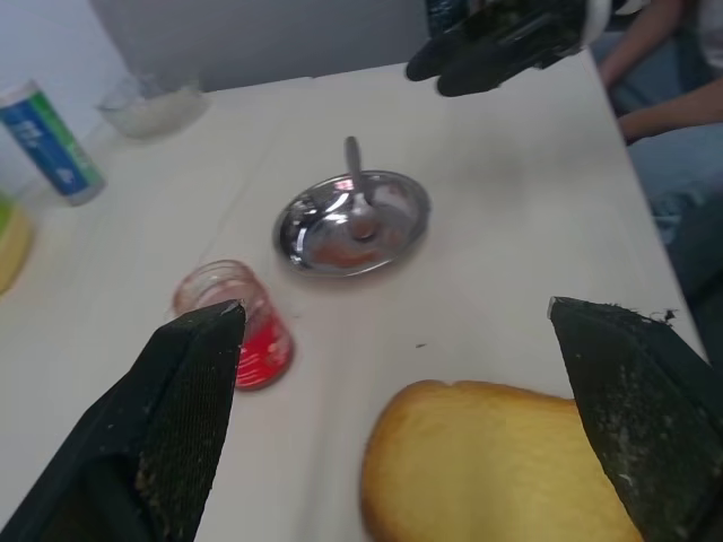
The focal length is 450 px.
Prompt: What is the depth value of the surface at [388, 173]?
[1] 0.705 metres
[2] 0.418 metres
Response: [2] 0.418 metres

Prompt: The surface at [295, 194] closer than the surface at [546, 434]?
[1] No
[2] Yes
Response: [1] No

Prompt: What's the camera's distance to the surface at [176, 133]?
[1] 0.668 metres
[2] 1.066 metres
Response: [1] 0.668 metres

Prompt: Report the depth value at the surface at [150, 387].
[1] 0.170 metres
[2] 0.039 metres
[3] 0.104 metres
[4] 0.064 metres
Response: [4] 0.064 metres

